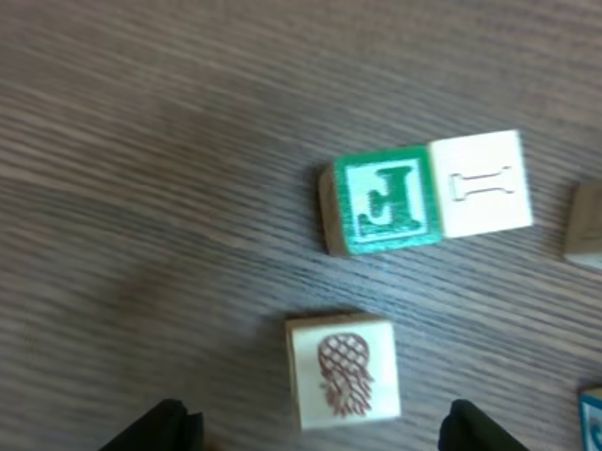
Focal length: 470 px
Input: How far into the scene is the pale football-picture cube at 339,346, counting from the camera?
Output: Approx. 0.14 m
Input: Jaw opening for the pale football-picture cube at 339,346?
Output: Approx. 0.03 m
